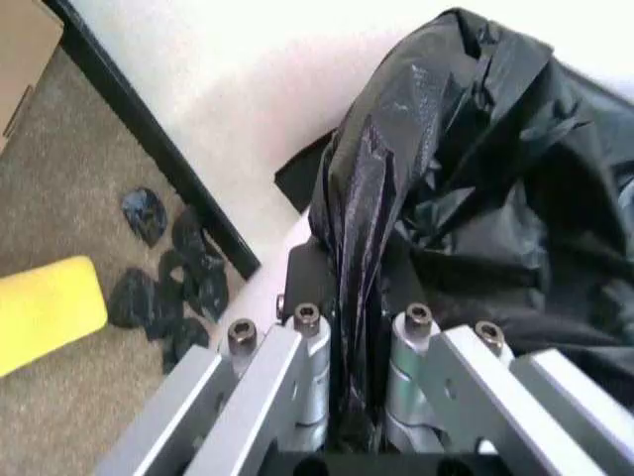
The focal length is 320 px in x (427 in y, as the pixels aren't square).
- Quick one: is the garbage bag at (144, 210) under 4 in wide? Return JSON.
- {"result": true}
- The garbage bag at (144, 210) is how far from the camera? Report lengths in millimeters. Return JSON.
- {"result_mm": 450}
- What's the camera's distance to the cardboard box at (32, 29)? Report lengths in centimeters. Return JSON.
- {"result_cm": 32.5}
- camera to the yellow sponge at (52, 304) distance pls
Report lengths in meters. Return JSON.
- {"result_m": 0.334}
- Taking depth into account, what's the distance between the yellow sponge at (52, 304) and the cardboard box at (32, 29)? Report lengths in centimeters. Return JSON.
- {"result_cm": 21.3}
